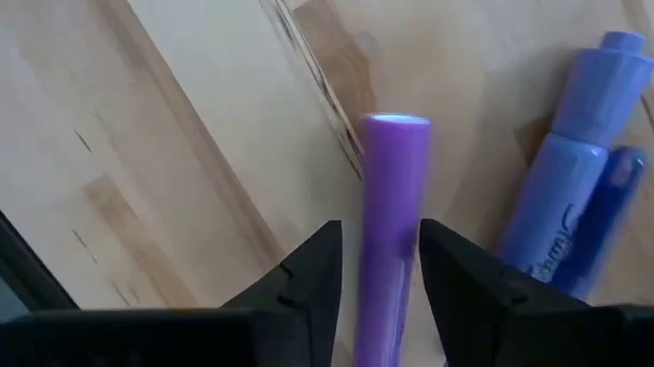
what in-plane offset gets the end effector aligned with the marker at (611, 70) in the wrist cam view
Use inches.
2.2 inches right, 2.0 inches up.

